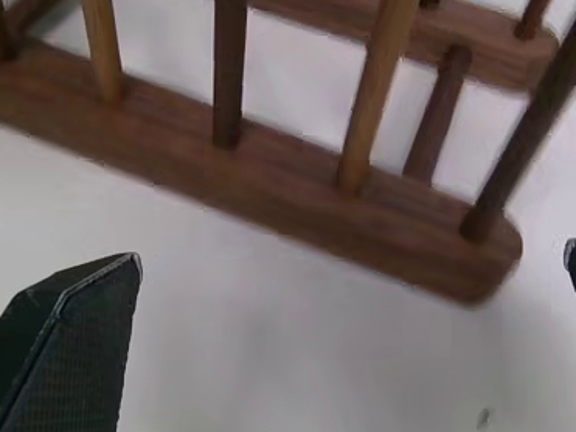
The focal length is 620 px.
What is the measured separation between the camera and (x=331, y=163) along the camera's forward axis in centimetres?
17.2

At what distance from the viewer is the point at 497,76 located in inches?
9.04

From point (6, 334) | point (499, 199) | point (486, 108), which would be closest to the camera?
point (6, 334)

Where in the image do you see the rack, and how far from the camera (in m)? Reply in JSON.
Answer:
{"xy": [270, 171], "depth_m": 0.169}

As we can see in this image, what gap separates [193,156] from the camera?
6.76 inches

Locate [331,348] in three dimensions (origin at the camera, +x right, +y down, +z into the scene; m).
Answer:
(0.011, 0.034, 0.158)

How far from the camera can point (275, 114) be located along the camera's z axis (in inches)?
8.31

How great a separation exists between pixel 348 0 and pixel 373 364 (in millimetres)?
140

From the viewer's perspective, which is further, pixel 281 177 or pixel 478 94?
pixel 478 94

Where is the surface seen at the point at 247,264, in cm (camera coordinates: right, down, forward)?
(-1.1, 1.4, 17.3)

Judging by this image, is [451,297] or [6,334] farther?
[451,297]

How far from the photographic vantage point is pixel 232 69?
0.15 m

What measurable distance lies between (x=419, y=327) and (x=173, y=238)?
73 mm

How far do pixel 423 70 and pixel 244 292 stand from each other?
0.12 meters

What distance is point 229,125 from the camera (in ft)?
0.55

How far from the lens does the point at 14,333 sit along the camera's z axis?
69 millimetres

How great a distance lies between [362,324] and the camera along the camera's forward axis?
0.16 meters

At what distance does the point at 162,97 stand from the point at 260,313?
0.07 metres
